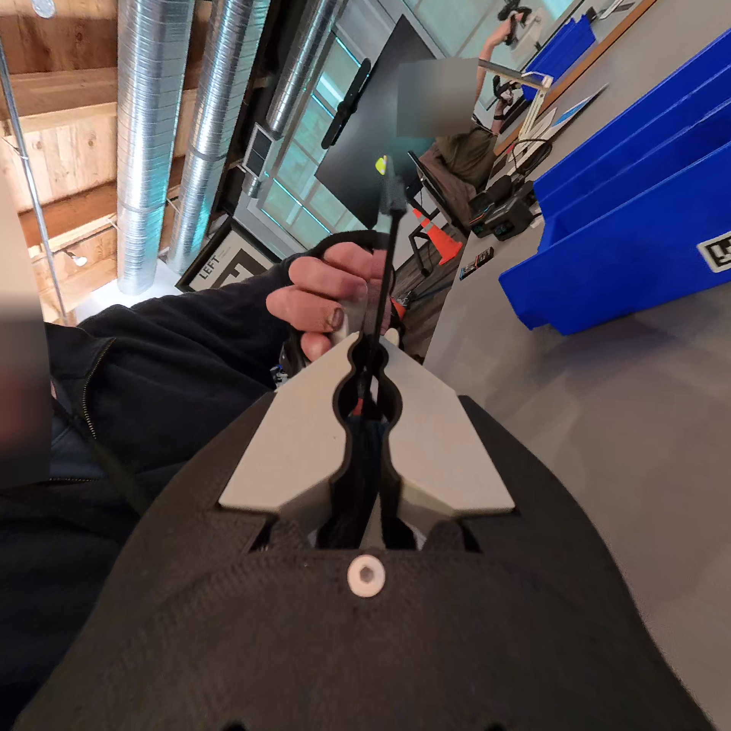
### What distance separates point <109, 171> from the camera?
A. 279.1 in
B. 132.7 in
B

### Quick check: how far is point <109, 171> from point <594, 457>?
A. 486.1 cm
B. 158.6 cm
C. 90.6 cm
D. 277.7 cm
A

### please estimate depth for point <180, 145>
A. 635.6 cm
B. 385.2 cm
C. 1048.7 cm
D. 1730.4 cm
B

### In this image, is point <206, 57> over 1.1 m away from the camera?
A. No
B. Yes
B

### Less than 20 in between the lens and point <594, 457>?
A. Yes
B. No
A

